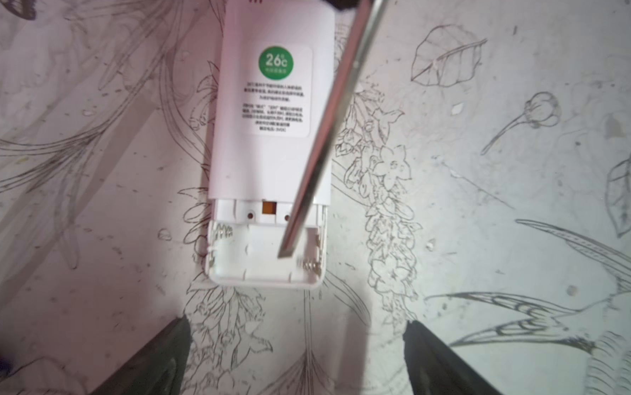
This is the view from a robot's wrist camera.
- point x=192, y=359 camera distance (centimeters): 10.5
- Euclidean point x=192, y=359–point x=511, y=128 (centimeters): 19.7
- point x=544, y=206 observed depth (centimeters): 13.8
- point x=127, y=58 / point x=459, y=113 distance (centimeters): 17.7
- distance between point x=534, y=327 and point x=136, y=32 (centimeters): 24.7
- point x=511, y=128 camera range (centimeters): 14.0
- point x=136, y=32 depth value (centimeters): 11.8
